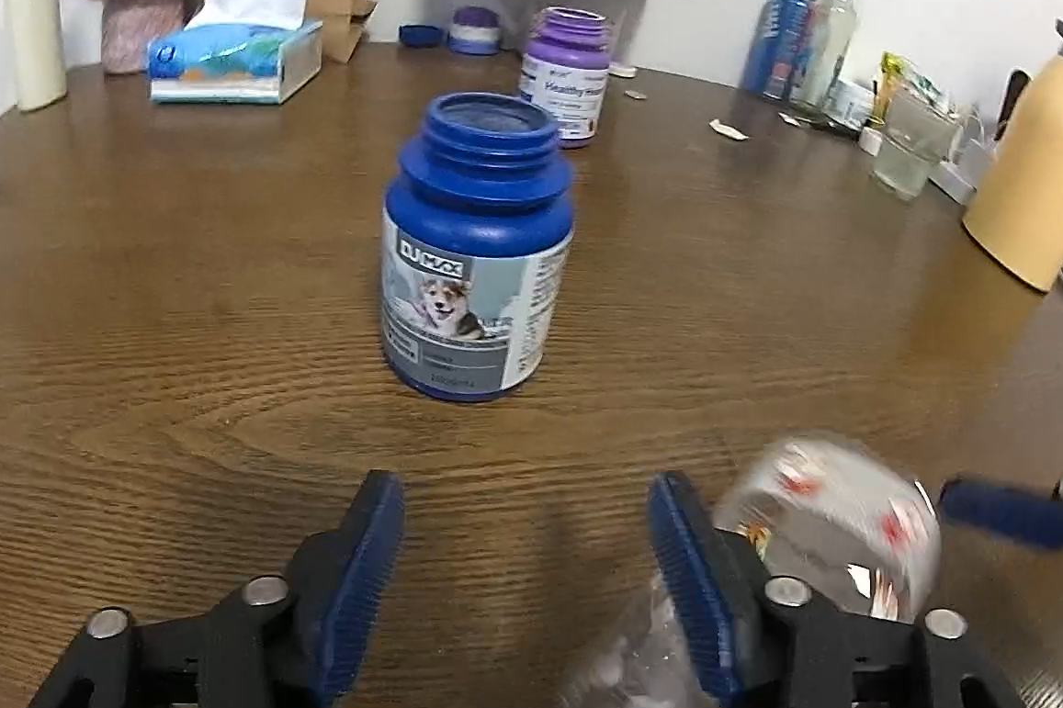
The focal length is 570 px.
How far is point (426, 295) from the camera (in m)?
0.175
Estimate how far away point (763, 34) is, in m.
0.640
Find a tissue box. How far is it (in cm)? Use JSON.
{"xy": [234, 64], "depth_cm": 37.2}
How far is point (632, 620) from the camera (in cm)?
15.2
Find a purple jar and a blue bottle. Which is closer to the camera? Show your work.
Purple jar: pixel (566, 56), depth ≈ 35.5 cm
Blue bottle: pixel (480, 218), depth ≈ 16.3 cm
Depths: 16.3 < 35.5
Closer: blue bottle
